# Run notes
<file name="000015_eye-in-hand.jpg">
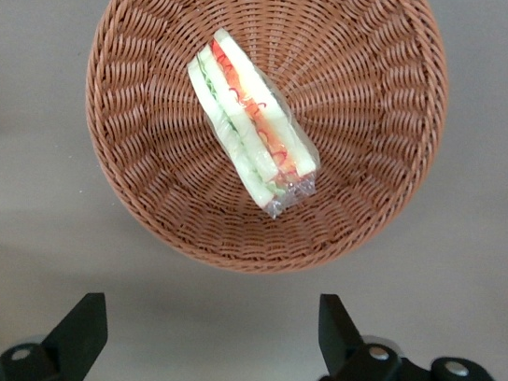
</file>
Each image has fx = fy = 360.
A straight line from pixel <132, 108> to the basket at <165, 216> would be 10 cm long.
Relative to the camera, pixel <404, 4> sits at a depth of 26 cm.
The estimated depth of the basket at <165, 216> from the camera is 34 cm.
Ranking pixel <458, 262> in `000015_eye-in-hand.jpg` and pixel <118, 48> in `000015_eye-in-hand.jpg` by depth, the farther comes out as pixel <458, 262> in `000015_eye-in-hand.jpg`.
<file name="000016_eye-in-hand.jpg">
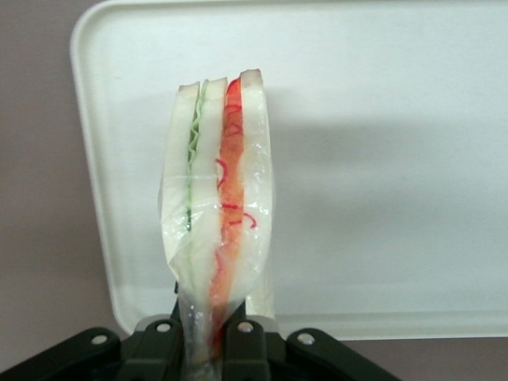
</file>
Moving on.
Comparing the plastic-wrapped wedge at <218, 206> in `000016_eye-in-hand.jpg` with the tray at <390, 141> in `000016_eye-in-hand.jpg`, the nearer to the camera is the plastic-wrapped wedge.
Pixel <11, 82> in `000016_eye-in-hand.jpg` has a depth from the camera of 25 cm.
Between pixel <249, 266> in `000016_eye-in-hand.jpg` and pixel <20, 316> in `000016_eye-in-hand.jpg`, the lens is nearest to pixel <249, 266> in `000016_eye-in-hand.jpg`.
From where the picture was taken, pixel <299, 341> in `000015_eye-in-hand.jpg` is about 44 cm away.
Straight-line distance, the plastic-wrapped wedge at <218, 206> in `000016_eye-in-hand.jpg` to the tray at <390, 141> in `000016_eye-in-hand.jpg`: 18 cm.
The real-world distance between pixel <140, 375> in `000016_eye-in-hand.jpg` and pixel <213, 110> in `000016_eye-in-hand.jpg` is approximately 11 cm.
